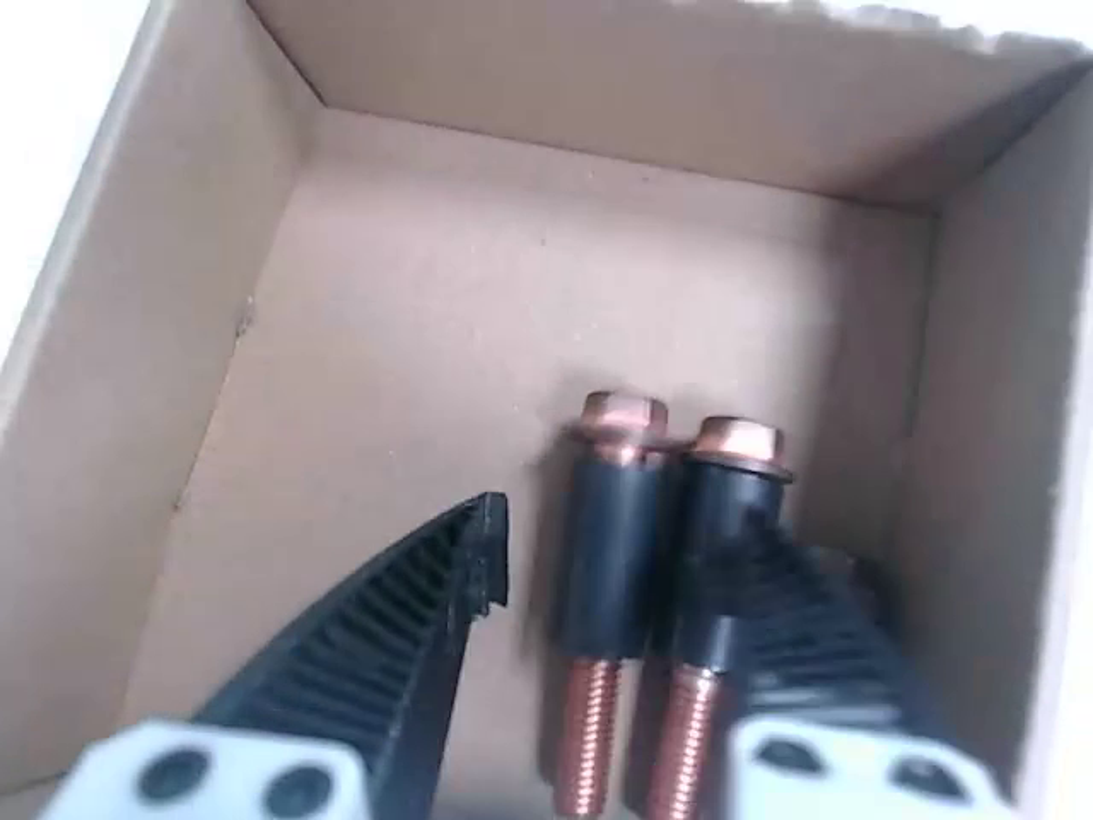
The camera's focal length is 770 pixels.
> How much jaw opening does the black cylinder at (x=612, y=508) require?
Side to side, the width of the black cylinder at (x=612, y=508) is about 0.6 in.
> Estimate, in the real 3D scene, the distance from the copper bolt at (x=593, y=679) to the box at (x=369, y=231).
A string stretched from the copper bolt at (x=593, y=679) to the box at (x=369, y=231) would measure 4.4 in.
> Report the longest visible dimension of the black cylinder at (x=612, y=508).
The physical length of the black cylinder at (x=612, y=508) comes to roughly 1.4 in.
> Which of the black cylinder at (x=612, y=508) and the box at (x=369, y=231) is at the greater distance from the camera?
Between the black cylinder at (x=612, y=508) and the box at (x=369, y=231), the greater distance from the camera belongs to the box.
